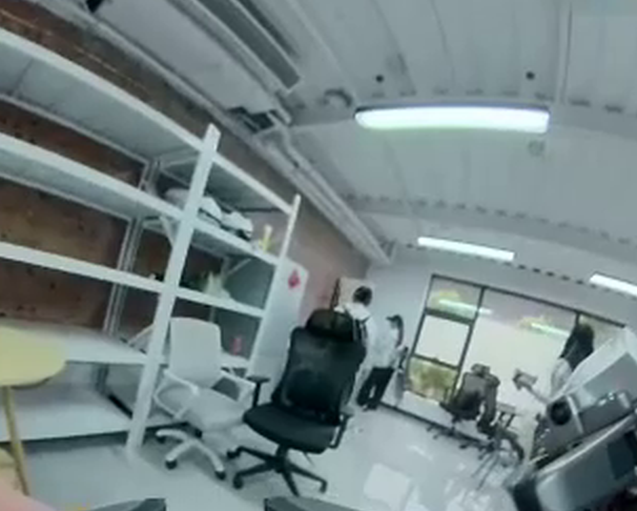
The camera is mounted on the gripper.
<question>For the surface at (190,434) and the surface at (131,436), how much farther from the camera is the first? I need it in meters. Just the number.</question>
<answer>0.27</answer>
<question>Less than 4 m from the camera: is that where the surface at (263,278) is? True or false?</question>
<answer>true</answer>
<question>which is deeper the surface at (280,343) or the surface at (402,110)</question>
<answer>surface at (280,343)</answer>
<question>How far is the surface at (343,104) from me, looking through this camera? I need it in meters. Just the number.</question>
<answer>2.32</answer>
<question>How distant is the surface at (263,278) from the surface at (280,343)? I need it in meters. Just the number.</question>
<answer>0.63</answer>
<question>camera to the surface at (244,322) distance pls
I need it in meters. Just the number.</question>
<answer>2.60</answer>
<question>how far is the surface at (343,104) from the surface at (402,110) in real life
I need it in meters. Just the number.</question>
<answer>0.42</answer>
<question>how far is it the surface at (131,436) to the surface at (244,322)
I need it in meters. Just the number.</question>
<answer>1.35</answer>
